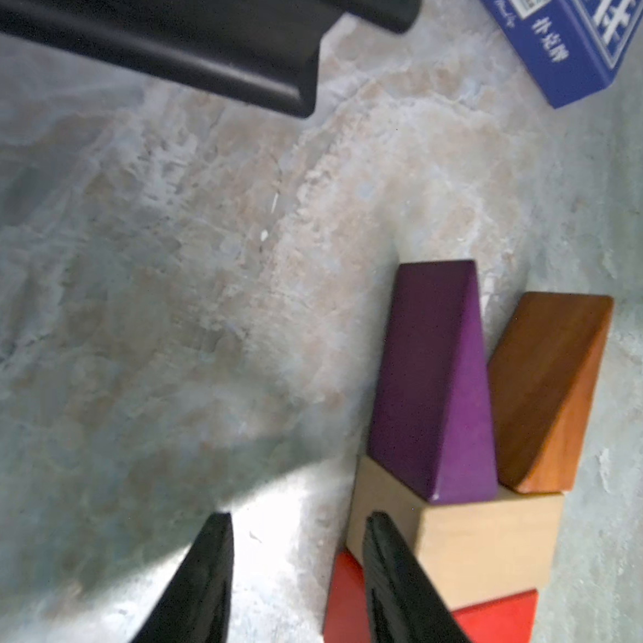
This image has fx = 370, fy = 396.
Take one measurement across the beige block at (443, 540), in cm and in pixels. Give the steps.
Physical span ~ 6.4 cm
Opposite edges: (348, 522), (552, 561)
Apparent span = sqrt((552 - 348)**2 + (561 - 522)**2) = 208 px
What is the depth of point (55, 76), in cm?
7.6
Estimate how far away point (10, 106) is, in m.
0.073
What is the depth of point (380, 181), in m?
0.109
